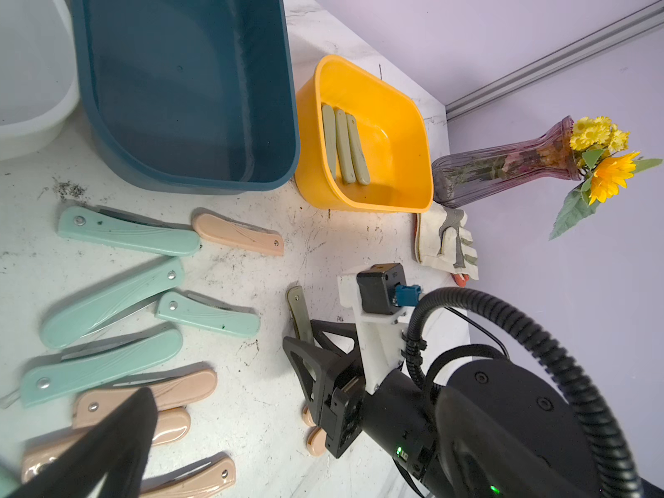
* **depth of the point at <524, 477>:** 6.7 centimeters
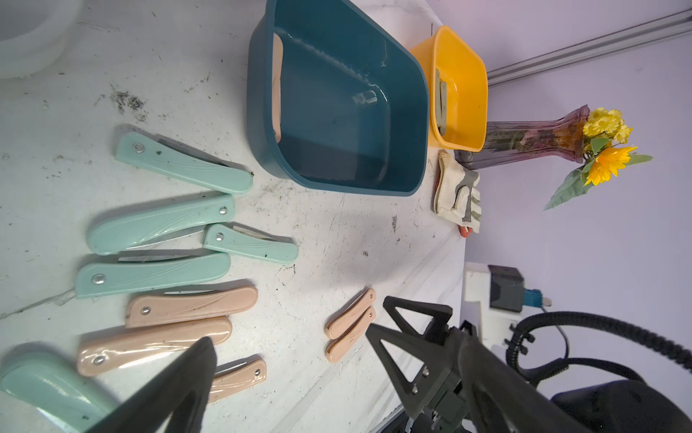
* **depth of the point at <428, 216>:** 50.0 centimeters
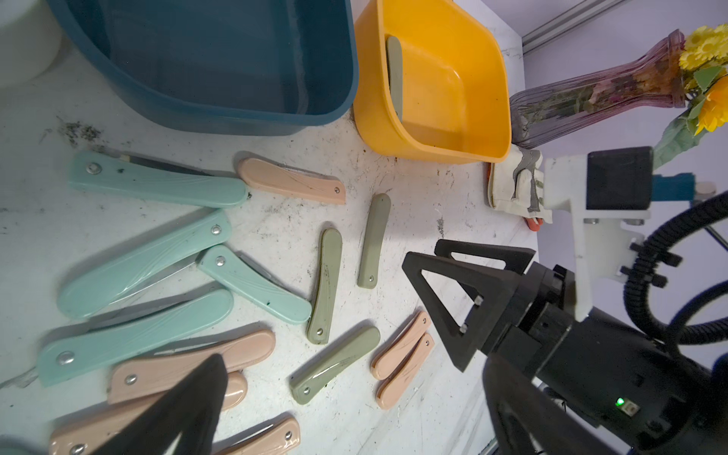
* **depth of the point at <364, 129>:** 26.5 centimeters
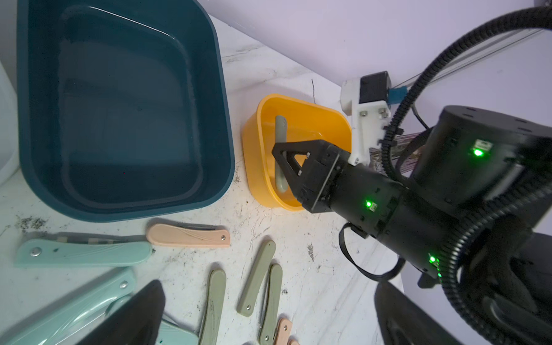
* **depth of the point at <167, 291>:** 22.9 centimeters
